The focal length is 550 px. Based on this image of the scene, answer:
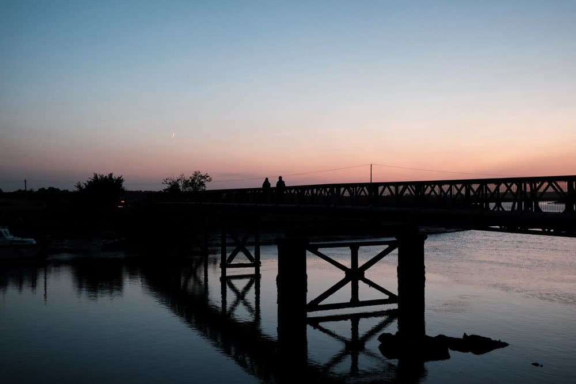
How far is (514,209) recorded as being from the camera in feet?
58.5

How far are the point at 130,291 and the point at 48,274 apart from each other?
9277 millimetres

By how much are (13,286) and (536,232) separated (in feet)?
90.7

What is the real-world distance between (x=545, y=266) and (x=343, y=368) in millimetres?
27169

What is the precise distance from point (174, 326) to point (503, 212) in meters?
13.6

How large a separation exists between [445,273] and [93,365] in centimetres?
2487

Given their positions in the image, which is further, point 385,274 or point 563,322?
point 385,274

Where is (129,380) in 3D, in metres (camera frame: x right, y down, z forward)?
(-4.63, 5.51, 16.16)

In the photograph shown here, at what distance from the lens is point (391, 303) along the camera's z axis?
23.6 m

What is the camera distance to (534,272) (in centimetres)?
3622

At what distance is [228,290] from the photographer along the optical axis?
3088 cm

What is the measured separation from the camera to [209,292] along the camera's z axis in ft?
100

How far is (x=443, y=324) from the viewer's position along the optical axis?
22.2 metres

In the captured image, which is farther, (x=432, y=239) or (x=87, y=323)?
(x=432, y=239)

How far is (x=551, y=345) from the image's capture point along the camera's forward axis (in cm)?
1925

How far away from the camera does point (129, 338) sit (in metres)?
20.7

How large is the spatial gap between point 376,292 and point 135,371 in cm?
1584

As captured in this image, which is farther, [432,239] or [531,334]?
[432,239]

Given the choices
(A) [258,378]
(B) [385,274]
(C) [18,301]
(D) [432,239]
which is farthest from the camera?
(D) [432,239]

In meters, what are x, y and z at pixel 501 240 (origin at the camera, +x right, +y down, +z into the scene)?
(24.12, 5.52, 62.25)

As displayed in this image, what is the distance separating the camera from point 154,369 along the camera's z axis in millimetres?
17156

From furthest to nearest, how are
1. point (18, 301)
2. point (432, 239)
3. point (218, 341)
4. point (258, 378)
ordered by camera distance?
point (432, 239)
point (18, 301)
point (218, 341)
point (258, 378)

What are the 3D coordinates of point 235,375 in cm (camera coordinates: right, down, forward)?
(-158, 556, 1675)
